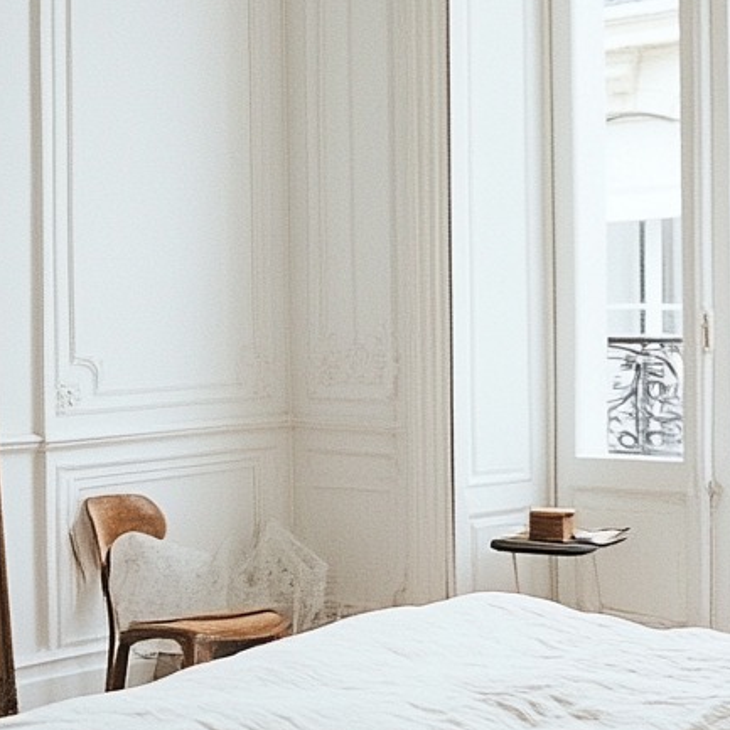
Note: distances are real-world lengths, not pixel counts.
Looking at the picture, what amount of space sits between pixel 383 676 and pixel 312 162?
2.81m

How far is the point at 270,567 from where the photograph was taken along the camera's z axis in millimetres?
5158

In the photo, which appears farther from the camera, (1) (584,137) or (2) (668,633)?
(1) (584,137)

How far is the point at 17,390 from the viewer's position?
449 centimetres

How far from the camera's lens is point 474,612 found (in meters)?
3.14

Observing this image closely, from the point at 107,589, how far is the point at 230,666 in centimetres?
191

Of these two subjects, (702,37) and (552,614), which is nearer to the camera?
(552,614)

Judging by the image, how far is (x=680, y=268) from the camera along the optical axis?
491 centimetres

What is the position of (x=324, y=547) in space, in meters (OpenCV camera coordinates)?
(-0.13, 0.56, 5.27)

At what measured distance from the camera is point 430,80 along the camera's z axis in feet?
16.3

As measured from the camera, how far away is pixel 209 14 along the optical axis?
5.05m

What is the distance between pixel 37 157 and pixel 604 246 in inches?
68.4

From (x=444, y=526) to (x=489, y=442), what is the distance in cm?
29

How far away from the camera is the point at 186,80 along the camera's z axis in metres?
4.98

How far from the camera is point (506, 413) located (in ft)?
16.7

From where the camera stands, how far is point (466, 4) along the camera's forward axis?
5.00 meters

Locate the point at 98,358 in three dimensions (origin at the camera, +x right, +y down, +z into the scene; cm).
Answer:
(-74, -2, 470)

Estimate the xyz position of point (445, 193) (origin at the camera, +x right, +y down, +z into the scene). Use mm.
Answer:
(232, -499, 4945)

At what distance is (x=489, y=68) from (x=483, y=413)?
103cm

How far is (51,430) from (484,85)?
164 cm
